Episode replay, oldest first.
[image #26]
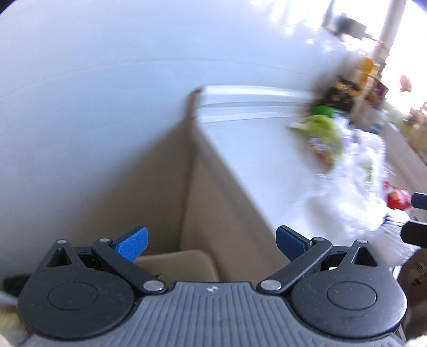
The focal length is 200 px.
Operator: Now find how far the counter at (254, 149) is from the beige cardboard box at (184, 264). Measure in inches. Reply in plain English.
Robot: It comes to 13.4in.
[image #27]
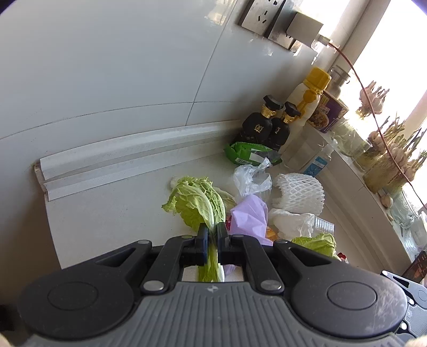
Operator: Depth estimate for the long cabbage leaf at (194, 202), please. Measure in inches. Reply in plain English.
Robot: 6.0in, roughly.
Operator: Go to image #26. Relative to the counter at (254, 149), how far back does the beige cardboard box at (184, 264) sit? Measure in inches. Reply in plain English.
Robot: Something like 6.1in.
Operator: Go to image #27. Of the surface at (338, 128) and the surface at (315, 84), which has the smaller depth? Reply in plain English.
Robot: Closer: the surface at (315, 84)
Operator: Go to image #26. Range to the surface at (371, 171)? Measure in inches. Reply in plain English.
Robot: Around 9.3in.
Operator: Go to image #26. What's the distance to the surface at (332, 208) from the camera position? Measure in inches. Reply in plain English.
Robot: 9.9in from the camera.
